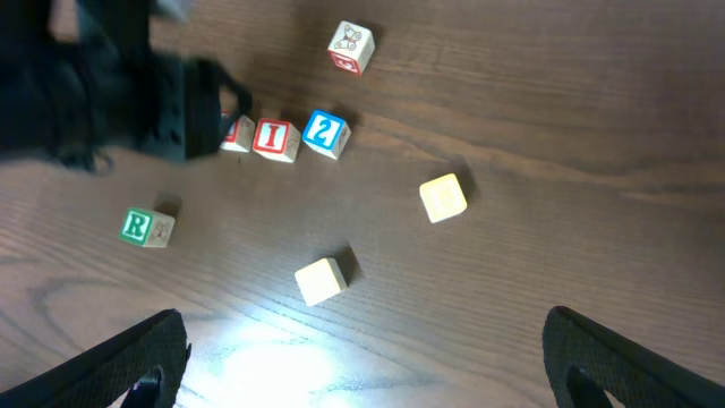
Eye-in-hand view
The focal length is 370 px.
Prompt: For the cube near <442, 194>, is its width over 4 centimetres? Yes or no?
Response: no

Prompt: What distance separates the cube near <442, 194> from the camera, in cm? Just the number.
Response: 29.0

Prompt: I'm about to grab the red-and-white block near <278, 137>. How wide is it, in cm? Just the number.
Response: 3.8

Prompt: Camera distance of the red-and-white block near <278, 137>, in cm? Just the number.
Response: 32.1

